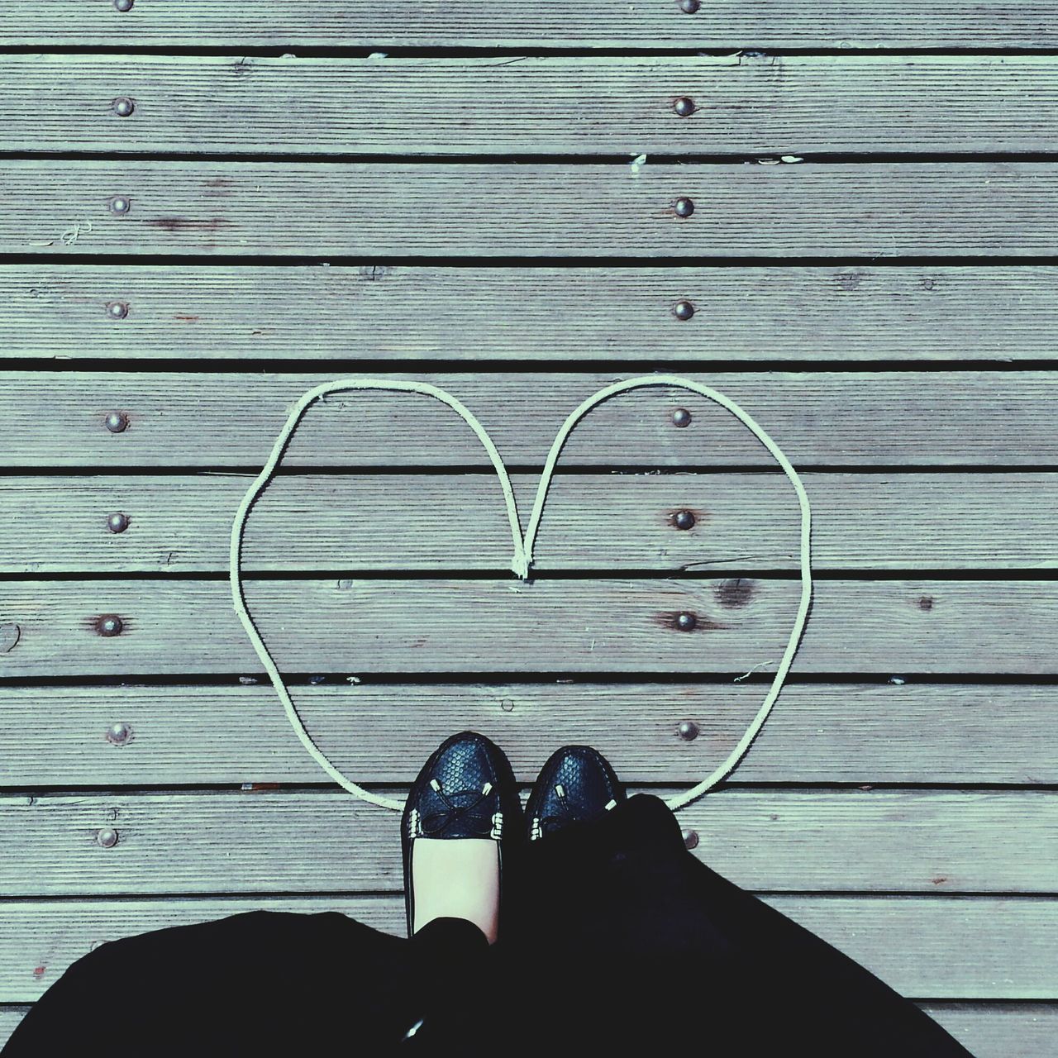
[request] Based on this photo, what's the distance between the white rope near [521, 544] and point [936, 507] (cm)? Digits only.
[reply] 35.6
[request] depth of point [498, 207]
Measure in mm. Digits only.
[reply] 999
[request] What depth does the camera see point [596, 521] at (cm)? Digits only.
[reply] 99.4
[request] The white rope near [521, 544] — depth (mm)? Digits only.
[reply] 990
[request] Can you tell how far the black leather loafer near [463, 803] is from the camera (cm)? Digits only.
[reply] 98.1
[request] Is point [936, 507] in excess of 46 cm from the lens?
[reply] Yes.
